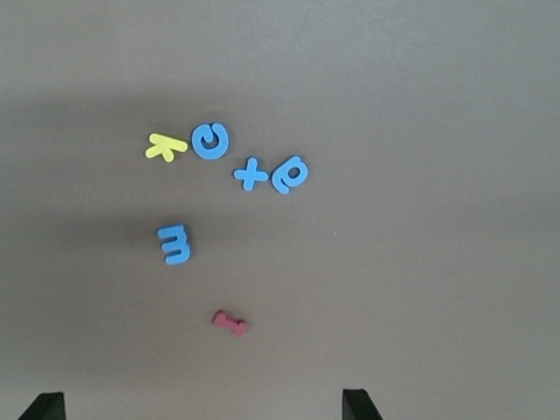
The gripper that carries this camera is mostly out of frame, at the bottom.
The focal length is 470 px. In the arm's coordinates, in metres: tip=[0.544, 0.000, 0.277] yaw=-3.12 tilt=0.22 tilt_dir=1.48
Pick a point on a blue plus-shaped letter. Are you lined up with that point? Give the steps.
Blue plus-shaped letter: at (249, 175)
Going straight down, the gripper lands at: (226, 193)
Offset right in the picture: about 0.021 m
Offset up in the picture: about 0.019 m
Picture right, in the arm's axes = (cos(yaw), sin(yaw)) = (cos(-3.12), sin(-3.12)) = (-1.000, -0.022)
Picture up, in the arm's axes = (-sin(yaw), cos(yaw)) = (0.022, -1.000)
Move = offset right * picture right + offset up * picture up = 0.021 * (-1.000, -0.022) + 0.019 * (0.022, -1.000) = (-0.021, -0.019) m
New position = tip + move = (0.544, 0.000) + (-0.021, -0.019) = (0.523, -0.019) m
Length of the move = sqrt((-0.021)^2 + (-0.019)^2) = 0.028 m
Lined up (within 0.02 m)? 0.028 >= 0.02, so no
